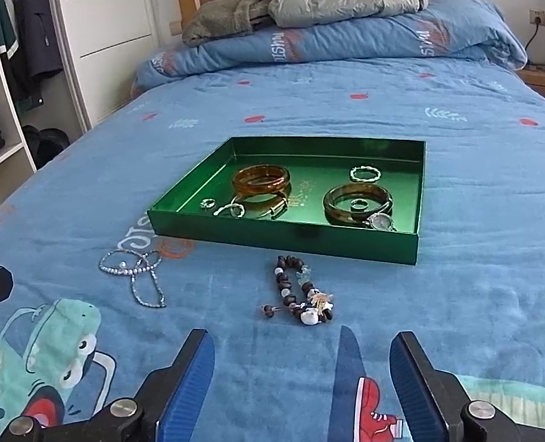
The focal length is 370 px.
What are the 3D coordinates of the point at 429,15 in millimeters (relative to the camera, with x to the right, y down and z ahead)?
(566, -780, 1126)

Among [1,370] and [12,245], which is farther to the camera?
[12,245]

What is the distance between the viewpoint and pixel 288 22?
4.011 ft

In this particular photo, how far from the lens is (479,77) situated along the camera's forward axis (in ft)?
3.02

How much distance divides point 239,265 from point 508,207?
30.7 cm

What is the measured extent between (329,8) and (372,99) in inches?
24.77

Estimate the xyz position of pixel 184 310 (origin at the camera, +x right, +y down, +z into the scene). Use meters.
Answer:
(-0.079, 0.080, 0.317)

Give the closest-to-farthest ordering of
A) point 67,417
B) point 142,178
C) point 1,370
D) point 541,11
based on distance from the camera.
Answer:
1. point 67,417
2. point 1,370
3. point 142,178
4. point 541,11

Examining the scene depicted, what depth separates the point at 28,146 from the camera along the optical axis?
1317 mm

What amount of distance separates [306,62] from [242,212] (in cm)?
103.9

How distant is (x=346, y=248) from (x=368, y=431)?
0.17 meters

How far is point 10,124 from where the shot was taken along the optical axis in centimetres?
115.4

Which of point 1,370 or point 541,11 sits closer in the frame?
point 1,370

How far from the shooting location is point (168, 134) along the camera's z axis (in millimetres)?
767

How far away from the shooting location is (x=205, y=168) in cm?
51.0

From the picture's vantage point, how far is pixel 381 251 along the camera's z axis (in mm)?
316

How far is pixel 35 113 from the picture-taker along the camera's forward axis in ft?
4.82

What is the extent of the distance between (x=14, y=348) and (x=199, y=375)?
0.35 metres

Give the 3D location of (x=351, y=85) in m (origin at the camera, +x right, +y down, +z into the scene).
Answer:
(0.197, -0.349, 0.882)

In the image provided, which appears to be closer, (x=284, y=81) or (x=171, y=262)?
(x=171, y=262)

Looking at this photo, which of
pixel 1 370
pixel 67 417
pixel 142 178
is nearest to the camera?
pixel 67 417

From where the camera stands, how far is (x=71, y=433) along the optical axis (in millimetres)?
68

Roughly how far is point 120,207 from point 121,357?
276mm
